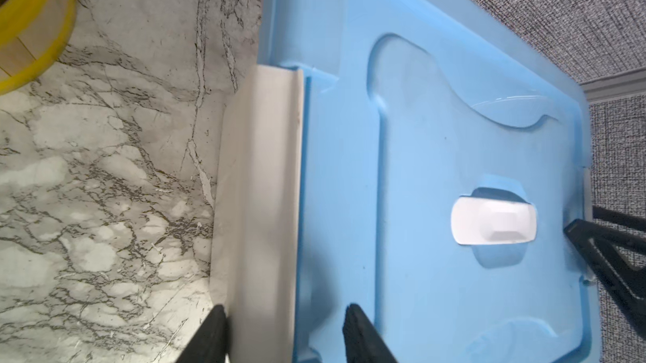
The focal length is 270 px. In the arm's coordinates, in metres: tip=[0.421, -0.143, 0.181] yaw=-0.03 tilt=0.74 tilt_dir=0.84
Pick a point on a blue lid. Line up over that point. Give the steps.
Blue lid: pixel (443, 115)
Going straight down, the gripper lands at: (283, 323)
Gap right in the image: about 0.093 m
Gap up in the image: about 0.080 m
Image right, in the arm's axes = (cos(yaw), sin(yaw)) = (cos(-0.03), sin(-0.03)) = (1.000, -0.030)
Image up, in the arm's axes = (-sin(yaw), cos(yaw)) = (0.030, 1.000)
Move = gap right * image right + gap up * image up = 0.093 * (1.000, -0.030) + 0.080 * (0.030, 1.000) = (0.095, 0.077) m
New position = tip + move = (0.421, -0.143) + (0.095, 0.077) = (0.516, -0.066) m
Length of the move = sqrt(0.095^2 + 0.077^2) = 0.122 m
Lined up before the move (within 0.02 m)? 0.122 >= 0.02, so no
